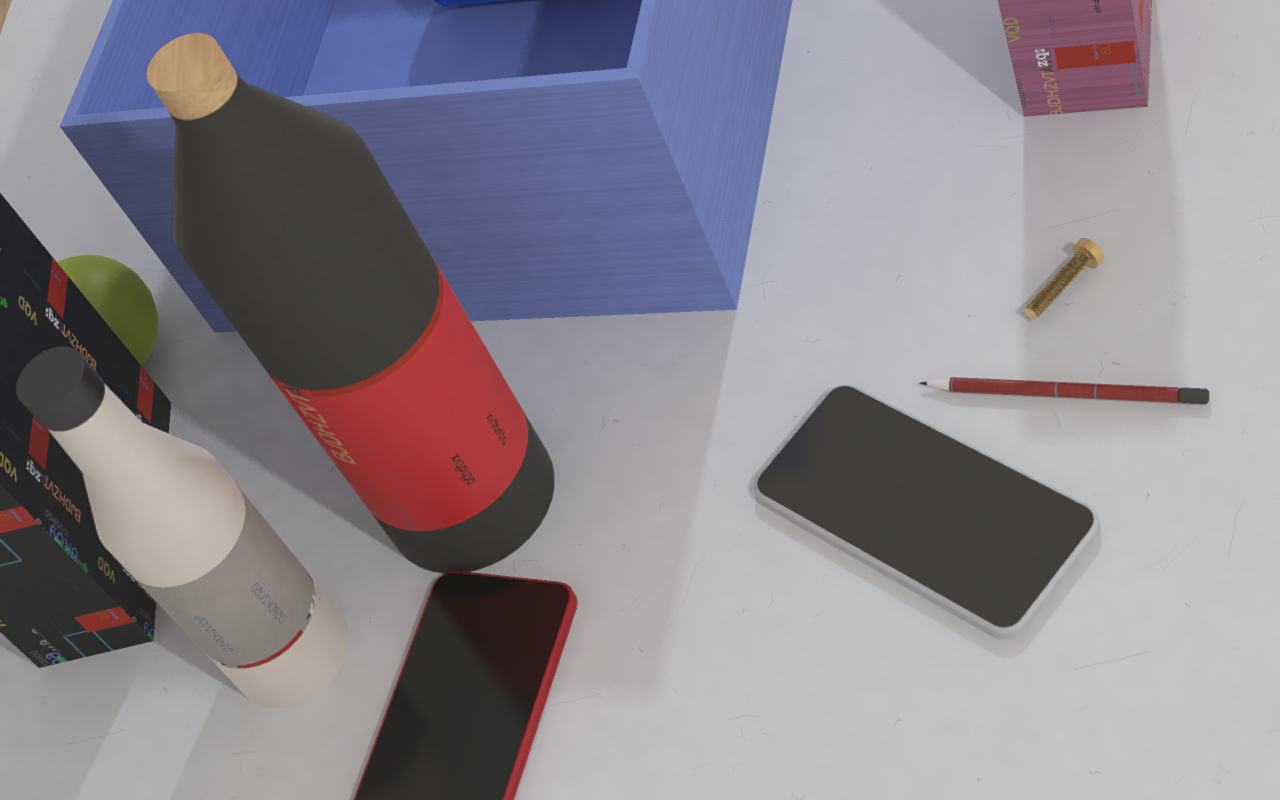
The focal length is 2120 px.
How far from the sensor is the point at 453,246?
106.2 cm

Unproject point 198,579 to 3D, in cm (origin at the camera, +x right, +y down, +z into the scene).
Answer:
(-19.1, 7.8, 91.7)

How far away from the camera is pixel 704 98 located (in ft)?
3.36

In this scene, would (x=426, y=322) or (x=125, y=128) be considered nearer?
(x=426, y=322)

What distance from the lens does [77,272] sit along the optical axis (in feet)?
3.69

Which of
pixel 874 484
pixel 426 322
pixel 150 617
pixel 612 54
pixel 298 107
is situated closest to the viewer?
pixel 298 107

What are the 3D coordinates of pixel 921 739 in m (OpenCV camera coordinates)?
(0.119, 0.144, 0.900)

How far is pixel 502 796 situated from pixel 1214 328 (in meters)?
0.39

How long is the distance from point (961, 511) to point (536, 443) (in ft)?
0.68

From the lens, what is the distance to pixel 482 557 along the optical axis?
101.3cm

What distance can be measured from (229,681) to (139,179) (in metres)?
0.25

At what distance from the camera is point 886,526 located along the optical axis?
956 millimetres

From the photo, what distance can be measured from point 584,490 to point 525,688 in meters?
0.11

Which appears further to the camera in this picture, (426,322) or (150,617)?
(150,617)

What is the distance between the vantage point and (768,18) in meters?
1.14

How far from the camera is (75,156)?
1.29 meters

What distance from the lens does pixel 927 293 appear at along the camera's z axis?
103.6 cm
